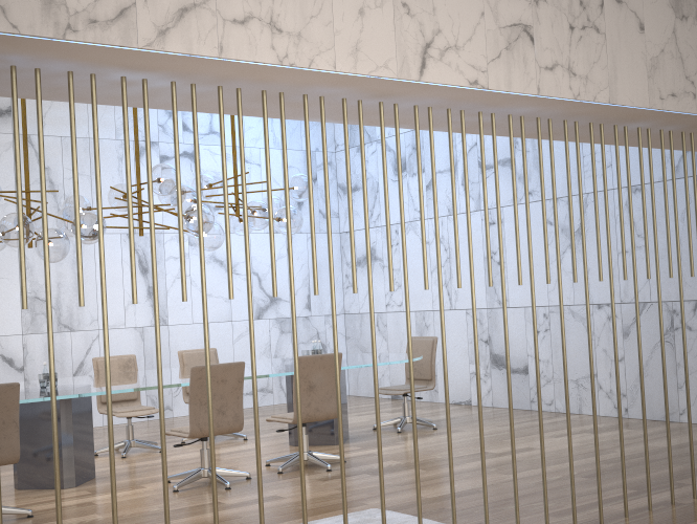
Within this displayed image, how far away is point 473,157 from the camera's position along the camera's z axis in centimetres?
1205

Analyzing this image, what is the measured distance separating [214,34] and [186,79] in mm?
398

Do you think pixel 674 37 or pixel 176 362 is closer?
pixel 674 37

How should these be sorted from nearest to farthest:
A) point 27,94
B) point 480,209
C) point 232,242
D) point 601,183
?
point 27,94 → point 601,183 → point 480,209 → point 232,242

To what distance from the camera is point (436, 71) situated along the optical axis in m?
4.74

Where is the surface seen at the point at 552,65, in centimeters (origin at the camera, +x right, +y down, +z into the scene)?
(113, -109, 528)

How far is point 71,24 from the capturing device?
141 inches

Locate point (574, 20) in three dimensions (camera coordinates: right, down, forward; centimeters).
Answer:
(128, -137, 542)

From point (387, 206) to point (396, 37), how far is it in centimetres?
85

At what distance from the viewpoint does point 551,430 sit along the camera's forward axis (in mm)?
9652

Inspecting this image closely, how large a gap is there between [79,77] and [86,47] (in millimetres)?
468

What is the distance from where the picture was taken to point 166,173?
791 cm

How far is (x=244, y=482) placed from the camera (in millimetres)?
7525

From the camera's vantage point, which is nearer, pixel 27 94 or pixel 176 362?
pixel 27 94

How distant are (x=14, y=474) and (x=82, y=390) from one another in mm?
1099

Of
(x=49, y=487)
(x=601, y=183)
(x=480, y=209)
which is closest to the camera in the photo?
(x=49, y=487)

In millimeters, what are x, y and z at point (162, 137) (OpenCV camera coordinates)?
(-2544, -1698, 12611)

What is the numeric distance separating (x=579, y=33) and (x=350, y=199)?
5.93 ft

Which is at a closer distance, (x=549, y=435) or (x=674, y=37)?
(x=674, y=37)

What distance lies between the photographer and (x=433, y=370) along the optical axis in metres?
10.3

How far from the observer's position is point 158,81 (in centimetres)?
430

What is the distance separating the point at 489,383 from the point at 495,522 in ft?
20.1

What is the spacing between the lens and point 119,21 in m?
3.70
